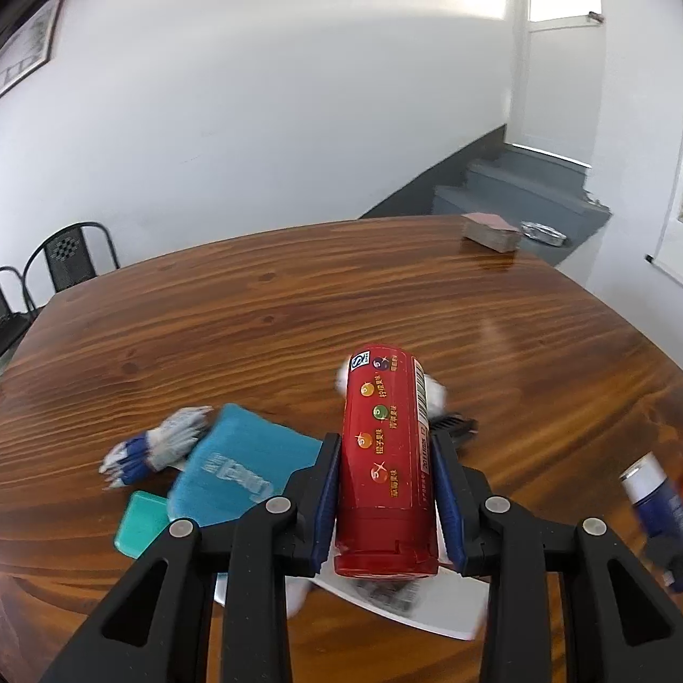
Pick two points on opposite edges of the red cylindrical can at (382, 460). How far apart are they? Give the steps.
Physical size ≈ 2.9 cm
Opposite edges: (341, 460), (429, 462)
Size in the image = √((429 - 341)² + (462 - 460)²) = 88 px
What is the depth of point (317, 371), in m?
0.30
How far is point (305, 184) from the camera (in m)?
1.54
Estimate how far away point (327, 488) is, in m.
0.09
